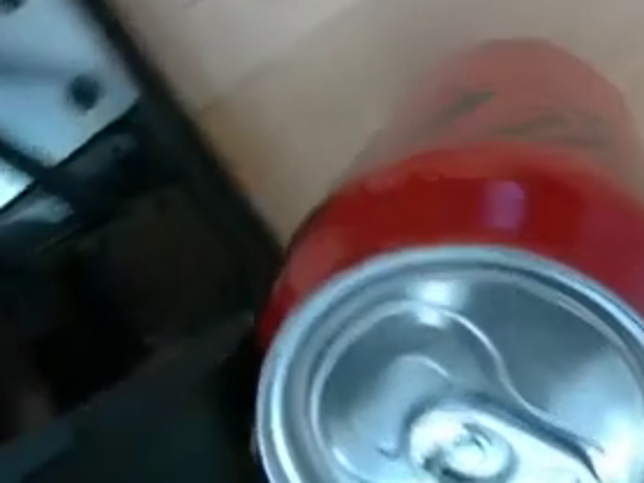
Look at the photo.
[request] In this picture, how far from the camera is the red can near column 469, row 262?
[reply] Approx. 86 mm
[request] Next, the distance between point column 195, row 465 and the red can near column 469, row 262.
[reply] Approx. 38 mm
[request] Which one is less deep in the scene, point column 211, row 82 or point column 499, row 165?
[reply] Point column 499, row 165
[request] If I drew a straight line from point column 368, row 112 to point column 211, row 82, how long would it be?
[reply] Approx. 45 mm
